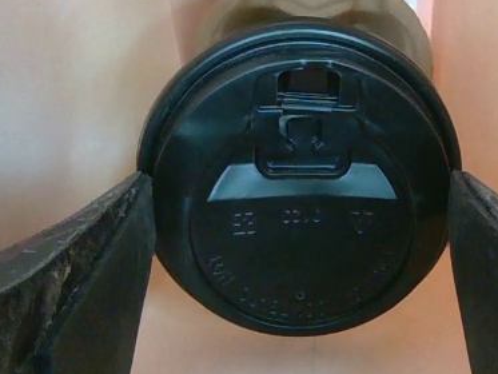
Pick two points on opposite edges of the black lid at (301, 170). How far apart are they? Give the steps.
True size ≈ 8.3 cm
Opposite edges: (271, 24), (334, 330)
Size in the image = √((334 − 271)² + (330 − 24)²) = 312 px
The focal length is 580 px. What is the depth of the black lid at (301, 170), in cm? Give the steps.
Distance from the camera = focal length × true size / size in the image = 580 × 8.3 / 312 = 15.4 cm
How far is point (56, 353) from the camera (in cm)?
8.4
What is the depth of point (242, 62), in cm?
14.3
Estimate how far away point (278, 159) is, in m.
0.146
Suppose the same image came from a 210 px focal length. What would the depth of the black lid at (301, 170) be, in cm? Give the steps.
Distance from the camera = focal length × true size / size in the image = 210 × 8.3 / 312 = 5.6 cm
